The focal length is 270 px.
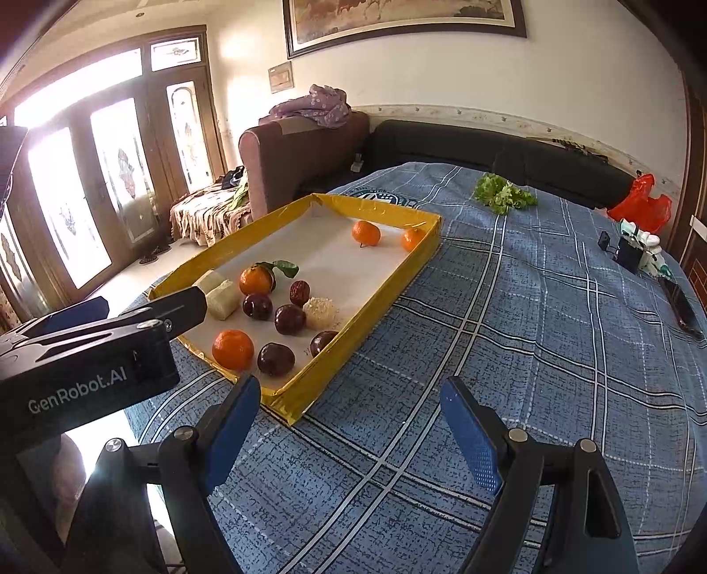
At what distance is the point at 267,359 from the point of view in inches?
7.78

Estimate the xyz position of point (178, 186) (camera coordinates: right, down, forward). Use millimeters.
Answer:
(-1893, -1316, 2369)

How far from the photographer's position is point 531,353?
7.88 inches

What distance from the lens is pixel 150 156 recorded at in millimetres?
1931

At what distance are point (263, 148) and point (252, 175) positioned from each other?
17.3 cm

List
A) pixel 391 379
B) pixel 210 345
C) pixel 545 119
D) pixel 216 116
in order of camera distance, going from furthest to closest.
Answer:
pixel 216 116
pixel 545 119
pixel 210 345
pixel 391 379

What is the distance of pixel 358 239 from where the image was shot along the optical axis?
1.133ft

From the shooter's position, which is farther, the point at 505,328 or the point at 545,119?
the point at 545,119

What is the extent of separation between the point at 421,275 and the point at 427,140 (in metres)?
1.458

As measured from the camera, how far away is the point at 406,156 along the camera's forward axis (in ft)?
4.737

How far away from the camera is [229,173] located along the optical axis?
2.223m

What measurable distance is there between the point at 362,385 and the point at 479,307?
0.145m

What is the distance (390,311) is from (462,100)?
68.26 inches

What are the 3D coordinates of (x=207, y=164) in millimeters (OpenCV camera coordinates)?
(-1691, -1676, 2599)

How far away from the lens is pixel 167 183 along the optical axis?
2245 mm

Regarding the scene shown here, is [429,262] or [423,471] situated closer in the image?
[423,471]

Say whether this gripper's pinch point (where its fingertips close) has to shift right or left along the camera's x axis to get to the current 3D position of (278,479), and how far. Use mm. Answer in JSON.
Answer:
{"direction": "left", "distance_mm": 46}

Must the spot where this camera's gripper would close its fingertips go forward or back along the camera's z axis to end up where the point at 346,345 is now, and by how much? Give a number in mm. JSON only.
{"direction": "forward", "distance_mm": 70}

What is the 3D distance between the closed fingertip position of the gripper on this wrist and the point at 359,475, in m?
0.070

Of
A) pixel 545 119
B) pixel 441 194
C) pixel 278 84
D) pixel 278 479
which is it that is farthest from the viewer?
pixel 278 84

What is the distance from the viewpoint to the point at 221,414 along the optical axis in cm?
7.9

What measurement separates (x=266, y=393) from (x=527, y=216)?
530 millimetres

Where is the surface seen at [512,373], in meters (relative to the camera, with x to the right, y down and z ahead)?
(0.135, 0.057, 0.192)

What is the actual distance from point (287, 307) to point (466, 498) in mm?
205

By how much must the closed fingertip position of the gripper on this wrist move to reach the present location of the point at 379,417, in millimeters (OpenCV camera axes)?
(20, 41, 49)

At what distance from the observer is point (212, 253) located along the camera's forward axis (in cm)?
31.1
